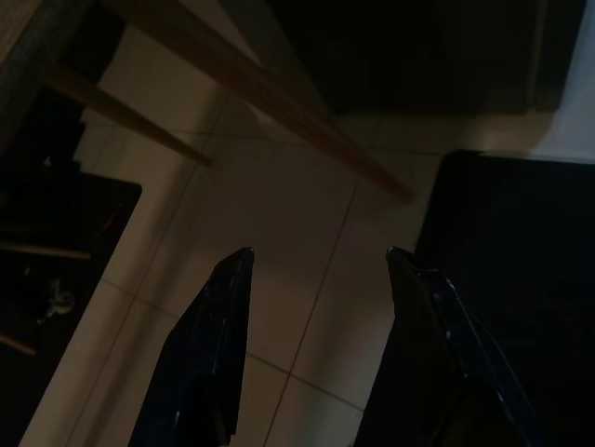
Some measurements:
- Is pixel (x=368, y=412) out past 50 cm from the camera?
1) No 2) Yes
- 2)
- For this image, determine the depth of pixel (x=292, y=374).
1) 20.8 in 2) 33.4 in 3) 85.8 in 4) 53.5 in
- 2)
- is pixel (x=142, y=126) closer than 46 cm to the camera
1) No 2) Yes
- 1)
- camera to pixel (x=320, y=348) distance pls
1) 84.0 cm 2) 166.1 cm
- 1)
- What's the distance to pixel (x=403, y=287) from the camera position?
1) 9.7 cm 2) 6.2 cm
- 1)
